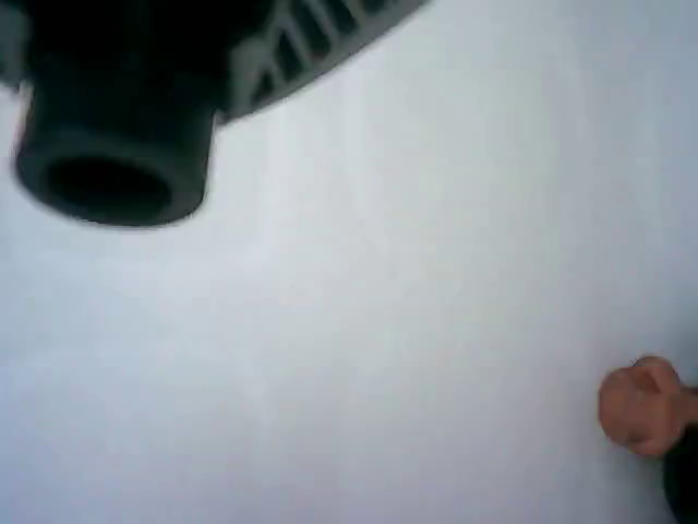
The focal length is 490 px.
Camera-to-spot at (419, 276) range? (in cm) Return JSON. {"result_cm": 23.5}
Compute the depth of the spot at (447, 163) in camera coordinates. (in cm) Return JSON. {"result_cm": 23.1}
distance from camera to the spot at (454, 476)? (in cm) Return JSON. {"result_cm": 24.4}
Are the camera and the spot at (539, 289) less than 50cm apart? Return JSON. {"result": true}
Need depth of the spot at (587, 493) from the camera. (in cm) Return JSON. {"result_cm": 24.6}
